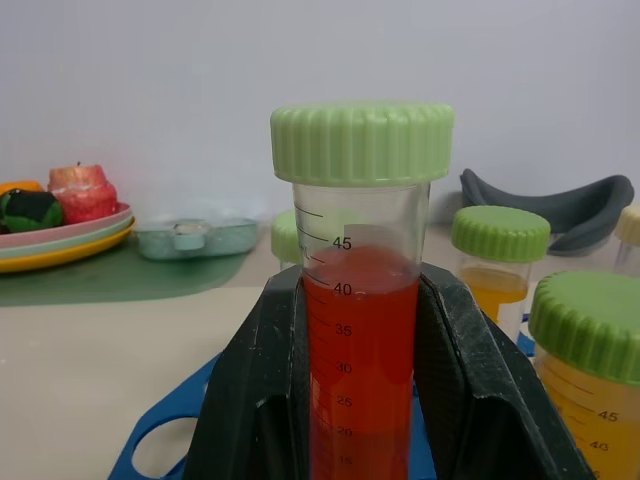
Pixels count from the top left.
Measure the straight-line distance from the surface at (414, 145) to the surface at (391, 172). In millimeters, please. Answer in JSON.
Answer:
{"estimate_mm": 6}
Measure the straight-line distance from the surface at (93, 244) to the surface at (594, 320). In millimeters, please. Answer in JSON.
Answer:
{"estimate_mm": 436}
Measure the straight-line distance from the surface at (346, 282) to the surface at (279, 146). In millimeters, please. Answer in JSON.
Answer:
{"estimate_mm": 28}
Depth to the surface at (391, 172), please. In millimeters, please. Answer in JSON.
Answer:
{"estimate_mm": 65}
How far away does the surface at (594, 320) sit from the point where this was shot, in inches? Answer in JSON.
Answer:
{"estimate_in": 3}
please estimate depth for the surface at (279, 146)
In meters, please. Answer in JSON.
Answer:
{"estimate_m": 0.07}
